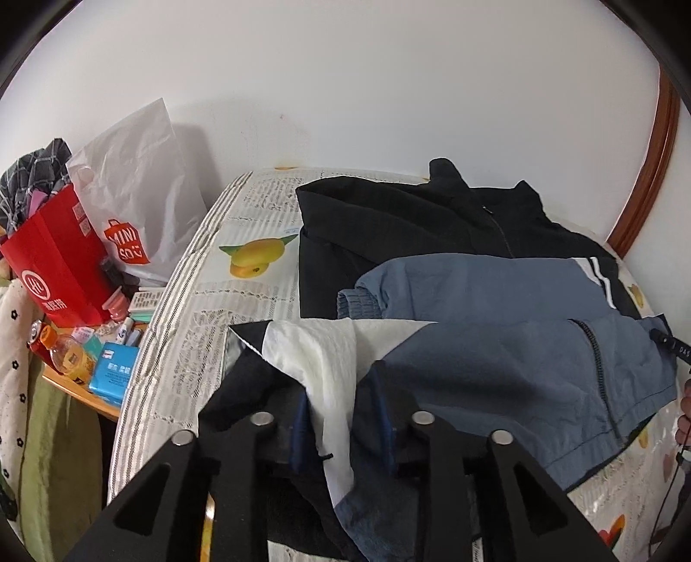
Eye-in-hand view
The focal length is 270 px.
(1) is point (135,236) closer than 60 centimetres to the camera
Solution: Yes
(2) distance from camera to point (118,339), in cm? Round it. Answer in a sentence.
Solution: Point (118,339) is at a depth of 34 centimetres.
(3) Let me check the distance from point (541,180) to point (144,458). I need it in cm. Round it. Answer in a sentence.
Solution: In the real scene, point (541,180) and point (144,458) are separated by 69 centimetres, point to point.
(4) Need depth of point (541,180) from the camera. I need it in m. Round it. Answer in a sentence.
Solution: Point (541,180) sits 0.38 metres from the camera.
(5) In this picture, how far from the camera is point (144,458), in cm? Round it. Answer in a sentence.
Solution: The camera sees point (144,458) at a depth of 12 centimetres.
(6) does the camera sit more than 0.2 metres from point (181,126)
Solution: Yes
